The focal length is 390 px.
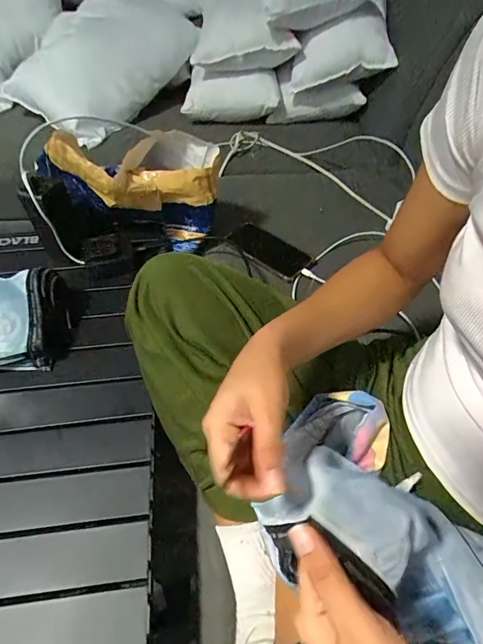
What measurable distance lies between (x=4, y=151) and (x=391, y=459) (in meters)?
1.21

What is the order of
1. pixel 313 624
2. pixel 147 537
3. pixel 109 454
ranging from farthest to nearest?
pixel 109 454 → pixel 147 537 → pixel 313 624

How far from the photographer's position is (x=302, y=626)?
210 mm

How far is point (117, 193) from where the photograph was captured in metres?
0.61

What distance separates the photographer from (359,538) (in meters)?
0.23

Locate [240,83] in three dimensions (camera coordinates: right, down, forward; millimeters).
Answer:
(-3, -602, 981)

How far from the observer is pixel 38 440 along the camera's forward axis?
46.8 centimetres

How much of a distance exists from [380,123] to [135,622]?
3.679ft

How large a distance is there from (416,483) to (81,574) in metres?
0.34

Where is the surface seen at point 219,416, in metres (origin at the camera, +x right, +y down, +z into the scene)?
(-0.015, 0.066, 0.270)

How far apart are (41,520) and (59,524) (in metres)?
0.02

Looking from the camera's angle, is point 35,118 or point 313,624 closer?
point 313,624

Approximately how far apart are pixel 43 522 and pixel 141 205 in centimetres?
48.3

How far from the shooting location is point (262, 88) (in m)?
1.00

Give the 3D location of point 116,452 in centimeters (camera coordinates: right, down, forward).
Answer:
(-14.8, 15.4, 46.1)

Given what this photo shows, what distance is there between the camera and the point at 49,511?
1.373ft

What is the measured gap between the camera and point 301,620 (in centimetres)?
21.0

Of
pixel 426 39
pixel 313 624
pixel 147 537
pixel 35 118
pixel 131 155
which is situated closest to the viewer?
pixel 313 624

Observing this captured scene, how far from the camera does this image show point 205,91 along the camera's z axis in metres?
0.98

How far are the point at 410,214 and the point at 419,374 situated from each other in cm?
15.9

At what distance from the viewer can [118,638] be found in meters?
0.35

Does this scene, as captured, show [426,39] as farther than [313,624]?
Yes

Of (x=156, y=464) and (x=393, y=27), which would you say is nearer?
(x=156, y=464)
